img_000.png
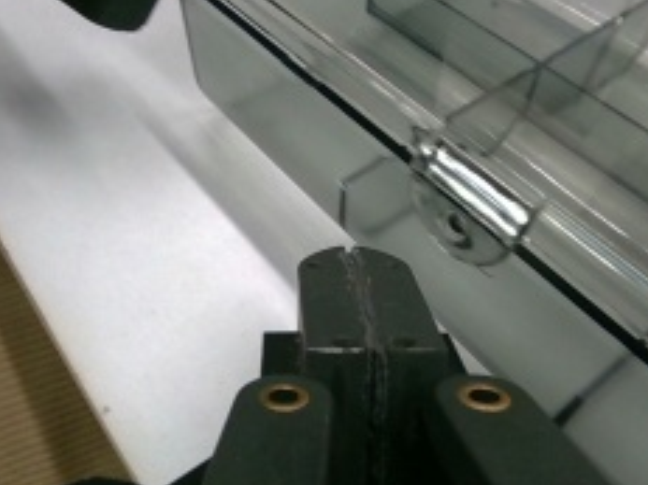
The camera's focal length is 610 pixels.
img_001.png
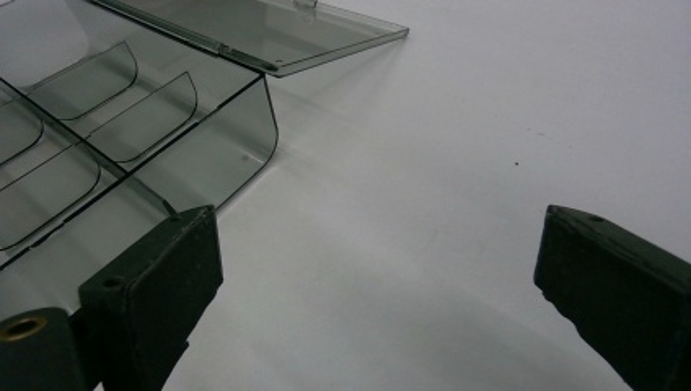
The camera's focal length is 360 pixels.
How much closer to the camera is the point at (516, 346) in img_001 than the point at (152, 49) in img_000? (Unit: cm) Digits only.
7.7
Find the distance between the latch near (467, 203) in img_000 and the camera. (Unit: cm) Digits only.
9.2
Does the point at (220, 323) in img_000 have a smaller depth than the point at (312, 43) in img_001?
Yes
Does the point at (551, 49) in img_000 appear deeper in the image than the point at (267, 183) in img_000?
Yes
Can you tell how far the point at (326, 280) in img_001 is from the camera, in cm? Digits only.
13.4
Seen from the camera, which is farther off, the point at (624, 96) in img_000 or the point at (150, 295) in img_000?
point at (624, 96) in img_000
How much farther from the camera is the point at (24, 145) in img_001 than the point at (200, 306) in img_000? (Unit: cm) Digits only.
5.6
